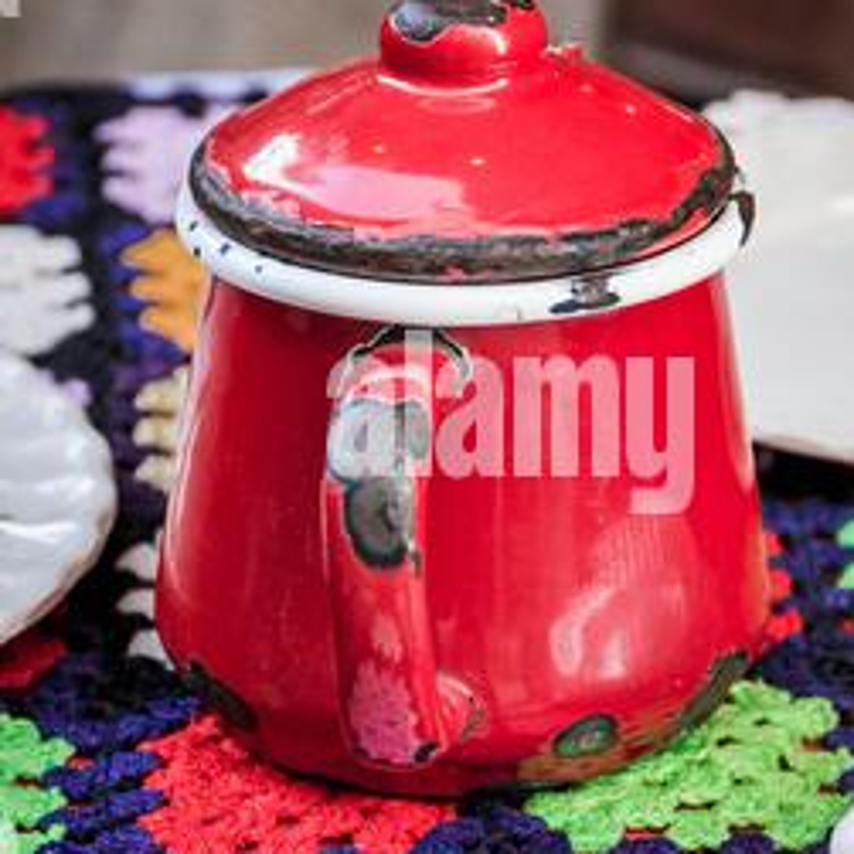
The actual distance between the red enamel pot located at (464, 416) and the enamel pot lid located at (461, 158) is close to 5 cm.
